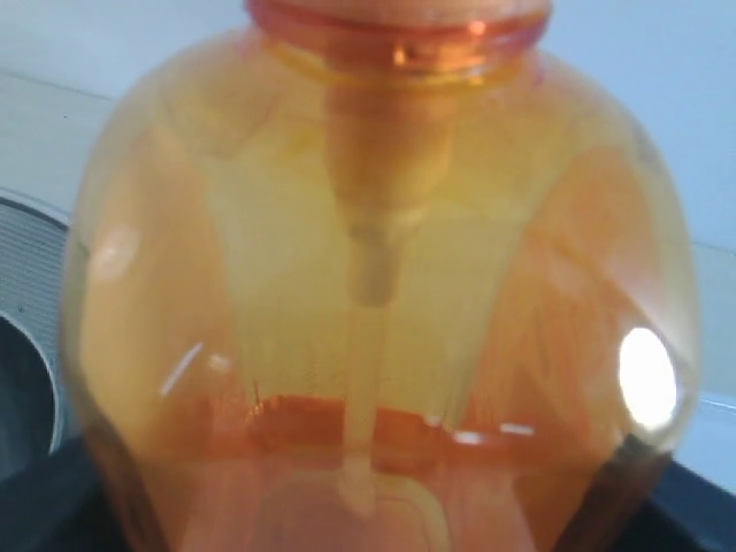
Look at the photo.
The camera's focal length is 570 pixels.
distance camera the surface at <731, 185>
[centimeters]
43.4cm
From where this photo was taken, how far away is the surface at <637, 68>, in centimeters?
38.5cm
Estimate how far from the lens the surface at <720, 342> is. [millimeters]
373mm
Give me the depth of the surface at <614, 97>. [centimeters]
40.1cm
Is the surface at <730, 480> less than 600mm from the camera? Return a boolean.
true
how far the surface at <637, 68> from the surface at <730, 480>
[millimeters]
257mm
